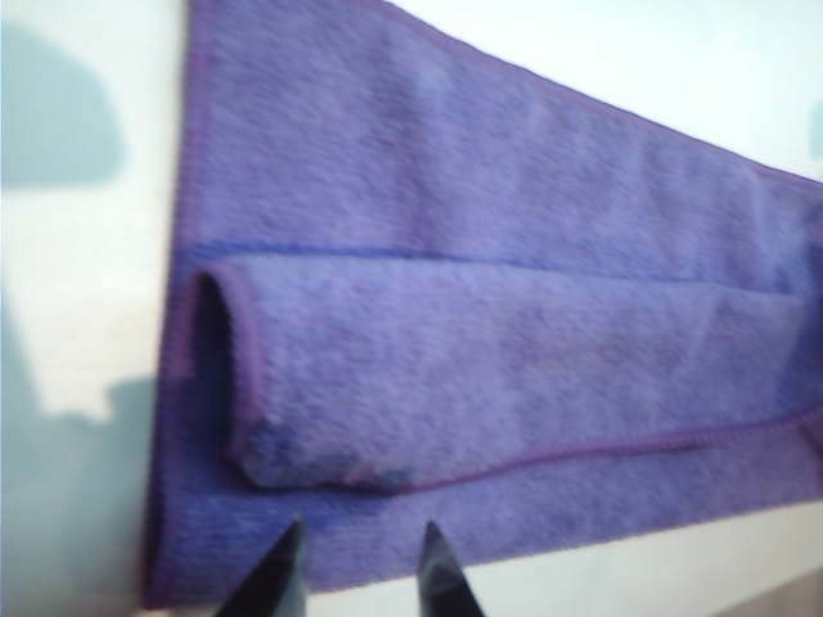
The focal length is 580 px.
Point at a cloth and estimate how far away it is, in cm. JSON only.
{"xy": [476, 301], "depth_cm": 15.5}
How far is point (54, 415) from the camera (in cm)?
12.1
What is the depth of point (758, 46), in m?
0.242
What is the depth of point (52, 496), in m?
0.122
